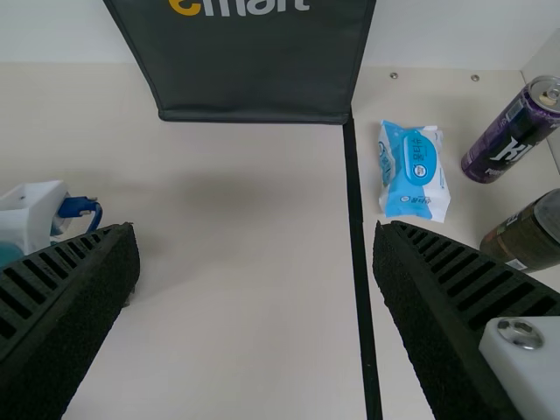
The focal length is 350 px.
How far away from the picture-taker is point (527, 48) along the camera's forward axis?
22.27 inches

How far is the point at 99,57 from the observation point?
58.6 cm

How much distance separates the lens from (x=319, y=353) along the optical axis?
0.402m

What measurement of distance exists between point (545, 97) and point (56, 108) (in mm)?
683

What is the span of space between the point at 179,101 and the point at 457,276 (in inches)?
19.89

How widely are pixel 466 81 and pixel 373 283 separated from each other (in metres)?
0.404

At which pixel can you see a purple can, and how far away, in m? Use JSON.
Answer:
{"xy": [516, 127], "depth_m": 0.404}

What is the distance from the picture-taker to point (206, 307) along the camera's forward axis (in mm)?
423

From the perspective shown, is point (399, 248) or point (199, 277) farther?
point (199, 277)

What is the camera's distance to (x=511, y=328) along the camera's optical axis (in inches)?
2.41

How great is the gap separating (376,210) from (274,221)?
14.4 cm

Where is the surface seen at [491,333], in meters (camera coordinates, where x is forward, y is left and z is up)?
(0.061, -0.038, -0.022)

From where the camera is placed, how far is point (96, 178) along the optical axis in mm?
498

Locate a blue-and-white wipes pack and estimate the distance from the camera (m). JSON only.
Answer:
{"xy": [416, 171], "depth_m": 0.443}

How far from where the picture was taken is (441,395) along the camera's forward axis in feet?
0.227

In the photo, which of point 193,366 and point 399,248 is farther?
point 193,366

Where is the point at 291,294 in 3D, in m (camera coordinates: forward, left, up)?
(0.431, -0.014, -0.106)

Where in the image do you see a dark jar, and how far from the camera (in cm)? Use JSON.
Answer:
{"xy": [533, 232], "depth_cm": 35.5}

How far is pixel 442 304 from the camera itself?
0.074 metres

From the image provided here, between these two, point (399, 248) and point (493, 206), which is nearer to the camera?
point (399, 248)
